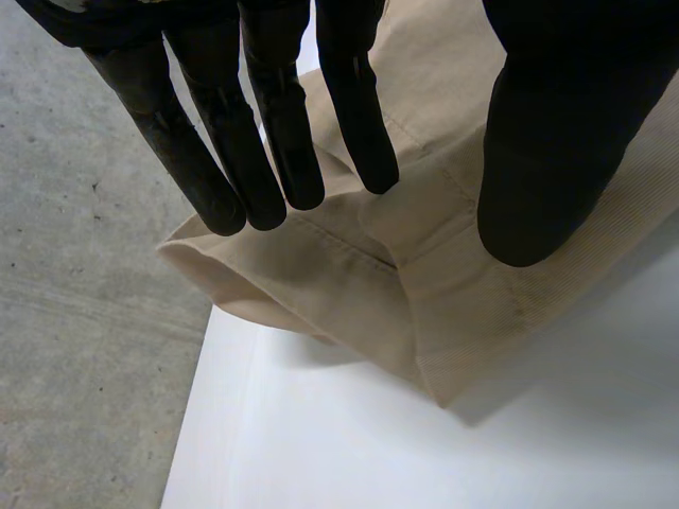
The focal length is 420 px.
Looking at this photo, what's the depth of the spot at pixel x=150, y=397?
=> 44.5 cm, roughly.
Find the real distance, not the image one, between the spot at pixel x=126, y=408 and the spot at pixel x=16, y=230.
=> Just about 21.2 cm.
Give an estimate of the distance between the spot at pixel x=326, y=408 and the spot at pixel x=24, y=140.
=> Approximately 45.1 cm.
